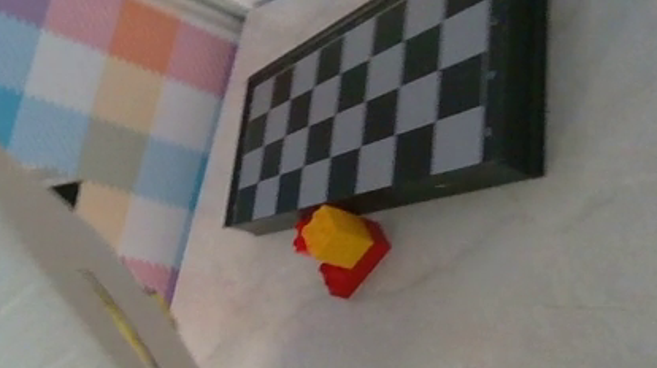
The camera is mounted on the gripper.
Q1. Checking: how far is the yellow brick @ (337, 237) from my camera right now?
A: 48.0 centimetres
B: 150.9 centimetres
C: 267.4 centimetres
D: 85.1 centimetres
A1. A

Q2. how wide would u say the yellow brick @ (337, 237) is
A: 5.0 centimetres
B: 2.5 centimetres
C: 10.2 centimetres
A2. A

